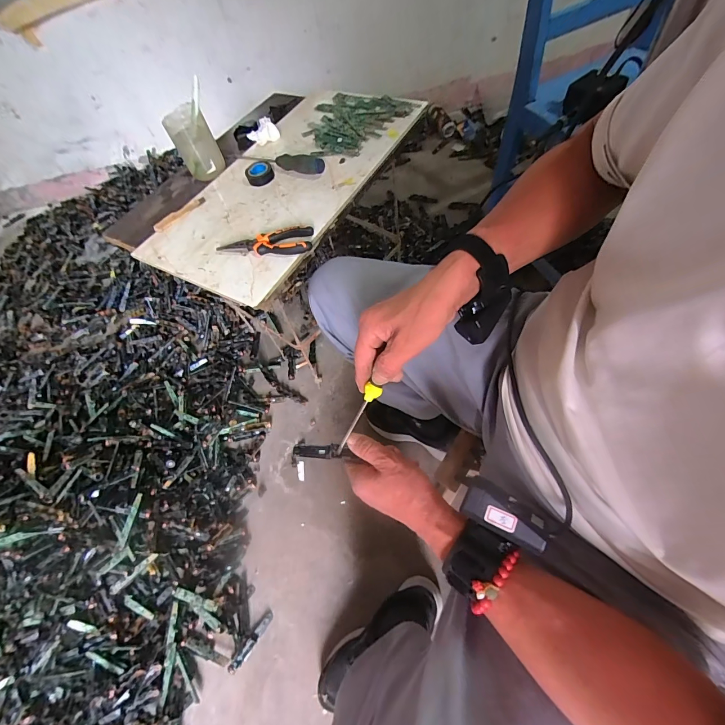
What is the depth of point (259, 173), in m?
0.674
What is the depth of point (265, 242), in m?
0.571
